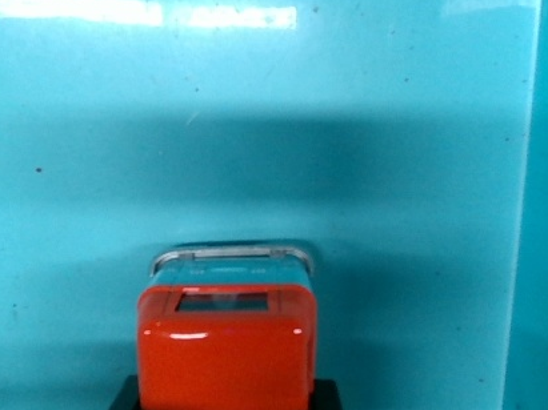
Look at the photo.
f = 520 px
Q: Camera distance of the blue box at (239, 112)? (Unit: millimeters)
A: about 167 millimeters
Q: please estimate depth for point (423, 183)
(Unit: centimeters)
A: about 17.7 centimeters
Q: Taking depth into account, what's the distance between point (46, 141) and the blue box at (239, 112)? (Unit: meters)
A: about 0.063 meters
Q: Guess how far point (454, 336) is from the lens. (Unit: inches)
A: about 7.5 inches
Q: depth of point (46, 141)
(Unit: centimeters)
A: about 16.4 centimeters
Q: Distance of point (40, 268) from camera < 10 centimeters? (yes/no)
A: no
